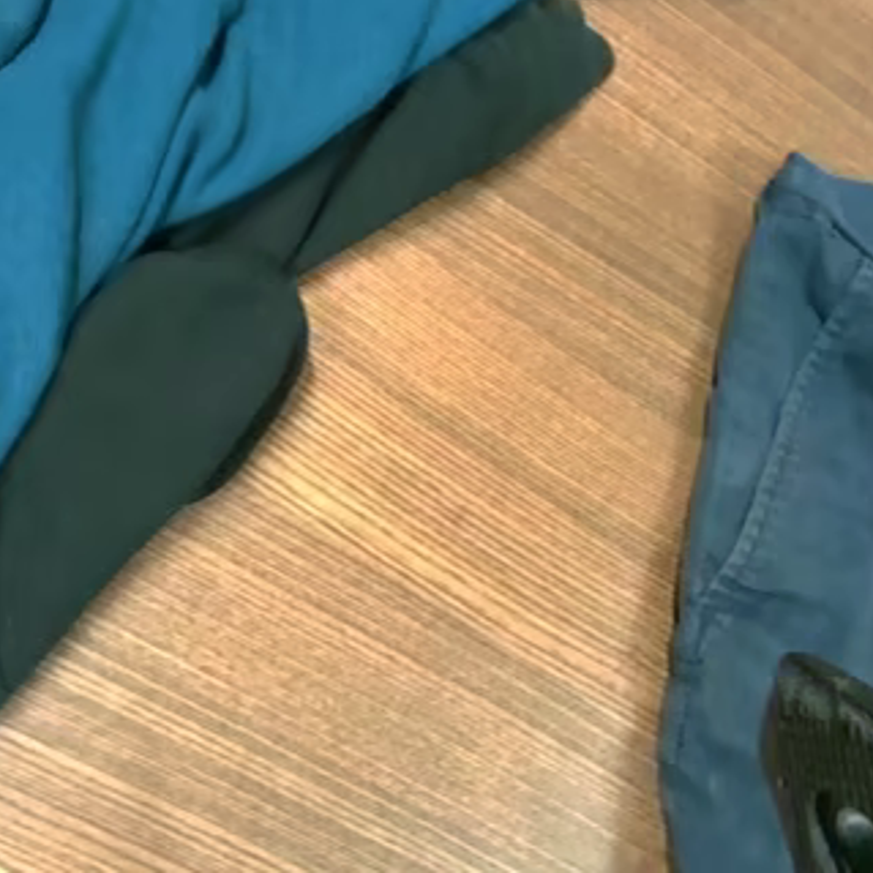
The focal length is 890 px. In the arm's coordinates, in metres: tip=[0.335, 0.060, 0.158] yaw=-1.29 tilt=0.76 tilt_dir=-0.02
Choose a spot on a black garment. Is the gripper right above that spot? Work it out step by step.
Black garment: at (186, 339)
Spot straight below the gripper: (171, 649)
Gap right in the image ~ -0.006 m
Gap up in the image ~ 0.082 m
Image right, in the arm's axes = (cos(yaw), sin(yaw)) = (cos(-1.29), sin(-1.29)) = (0.277, -0.961)
Image up, in the arm's axes = (-sin(yaw), cos(yaw)) = (0.961, 0.277)
Move = gap right * image right + gap up * image up = -0.006 * (0.277, -0.961) + 0.082 * (0.961, 0.277) = (0.077, 0.028) m
New position = tip + move = (0.335, 0.060) + (0.077, 0.028) = (0.412, 0.088) m
Length of the move = sqrt(0.077**2 + 0.028**2) = 0.082 m
Lined up (within 0.02 m)? 0.082 >= 0.02, so no
